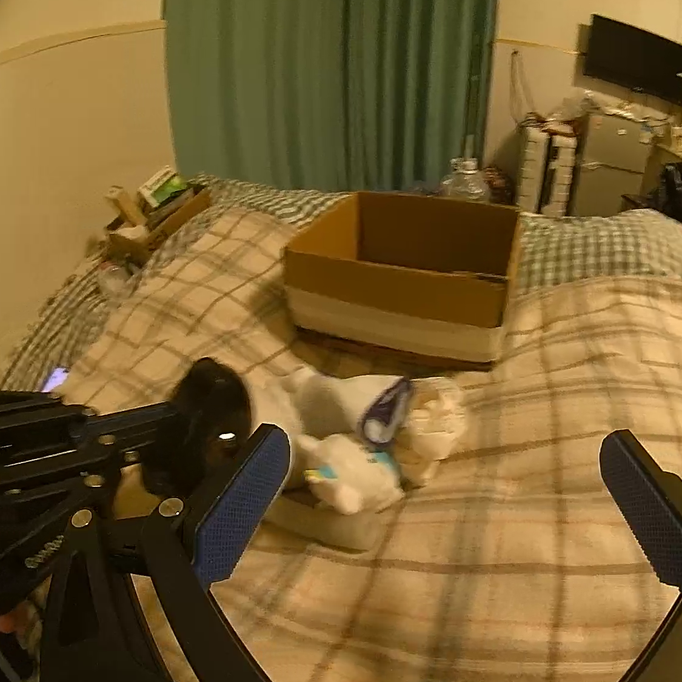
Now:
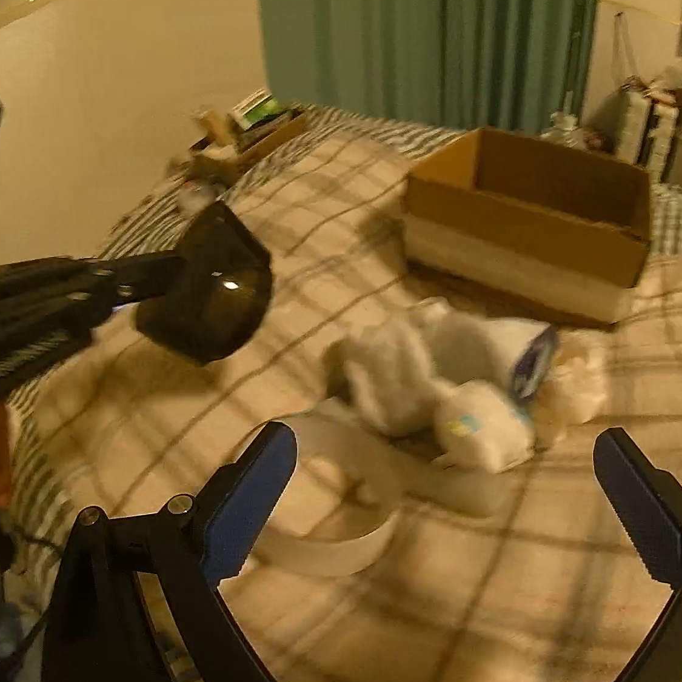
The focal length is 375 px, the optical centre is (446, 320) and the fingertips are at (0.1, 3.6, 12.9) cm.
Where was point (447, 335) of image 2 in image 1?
[309, 396]
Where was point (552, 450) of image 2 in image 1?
[424, 487]
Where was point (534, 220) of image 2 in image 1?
[399, 279]
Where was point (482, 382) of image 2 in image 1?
[342, 435]
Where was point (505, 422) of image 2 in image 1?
[364, 468]
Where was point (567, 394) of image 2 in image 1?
[423, 435]
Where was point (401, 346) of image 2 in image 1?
[276, 409]
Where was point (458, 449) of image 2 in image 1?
[324, 495]
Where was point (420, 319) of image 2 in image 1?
[289, 384]
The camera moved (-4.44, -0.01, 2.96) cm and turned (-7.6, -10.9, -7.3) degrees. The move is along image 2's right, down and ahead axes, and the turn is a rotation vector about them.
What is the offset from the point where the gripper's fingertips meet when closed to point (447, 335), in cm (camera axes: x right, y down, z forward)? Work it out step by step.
Same point in image 1: (309, 396)
Lens distortion: too large to triangulate
Estimated depth ≈ 20.5 cm
Right of the camera = (x - centre x) · depth / focal length = (447 - 446) · 20.5 / 375 = 0.1 cm
Down from the camera = (y - centre y) · depth / focal length = (335 - 320) · 20.5 / 375 = 0.8 cm
From the fingertips = (right, down, depth) - fingertips = (0.1, 0.8, 20.5) - (0.1, 3.6, 12.9) = (0.0, -2.8, 7.6) cm
If I closed now, would that point be between the fingertips? no
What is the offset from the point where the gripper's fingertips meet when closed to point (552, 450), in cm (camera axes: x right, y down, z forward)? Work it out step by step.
Same point in image 1: (424, 487)
Lens distortion: too large to triangulate
Estimated depth ≈ 20.1 cm
Right of the camera ≈ 6.1 cm
Down from the camera ≈ 7.5 cm
From the fingertips = (right, down, depth) - fingertips = (6.1, 7.5, 20.1) - (0.1, 3.6, 12.9) = (6.0, 3.9, 7.2) cm
If I closed now, would that point be between the fingertips? no
